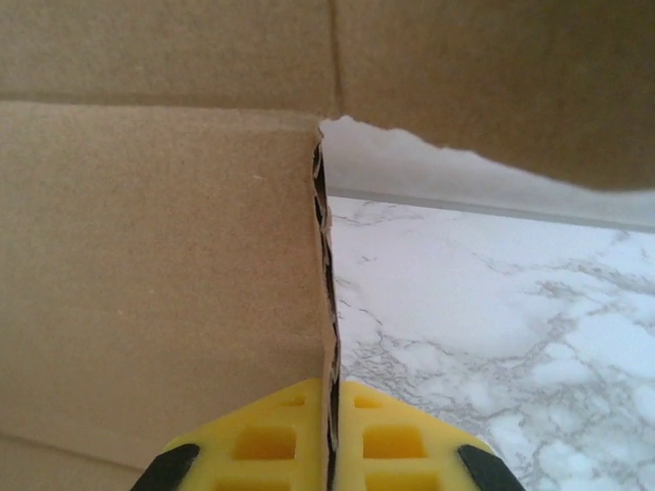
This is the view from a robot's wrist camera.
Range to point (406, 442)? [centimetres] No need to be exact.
Measured from the camera, point (406, 442) is 7 centimetres away.

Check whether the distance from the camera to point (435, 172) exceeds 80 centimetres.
no

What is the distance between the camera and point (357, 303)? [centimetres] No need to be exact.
From where the picture was taken, point (357, 303) is about 29 centimetres away.

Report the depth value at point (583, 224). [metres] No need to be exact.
Point (583, 224) sits 0.32 metres from the camera.

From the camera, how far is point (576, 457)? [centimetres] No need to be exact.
From the lens, point (576, 457) is about 22 centimetres away.

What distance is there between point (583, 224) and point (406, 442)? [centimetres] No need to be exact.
From point (583, 224) to point (406, 442) it is 32 centimetres.

